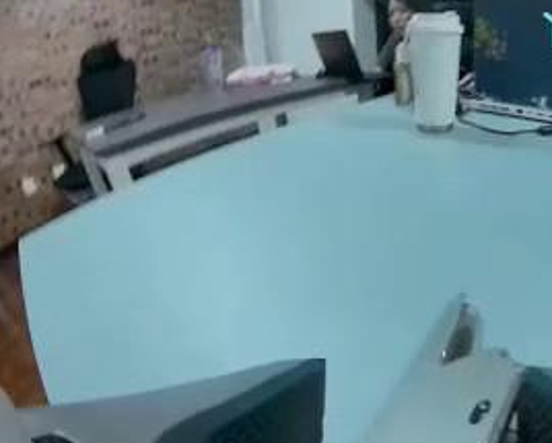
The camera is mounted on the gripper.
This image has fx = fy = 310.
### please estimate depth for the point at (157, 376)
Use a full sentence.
From where the picture was taken, the point at (157, 376) is about 20.2 centimetres away.

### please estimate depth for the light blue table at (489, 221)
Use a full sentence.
From where the picture was taken, the light blue table at (489, 221) is about 23.3 centimetres away.

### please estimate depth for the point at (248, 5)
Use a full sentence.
From where the picture was taken, the point at (248, 5) is about 245.7 centimetres away.

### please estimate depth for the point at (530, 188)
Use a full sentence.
From where the picture was taken, the point at (530, 188) is about 25.7 centimetres away.

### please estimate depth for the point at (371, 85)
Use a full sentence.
From where the picture was taken, the point at (371, 85) is about 130.9 centimetres away.

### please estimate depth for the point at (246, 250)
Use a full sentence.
From where the picture was taken, the point at (246, 250) is about 29.6 centimetres away.

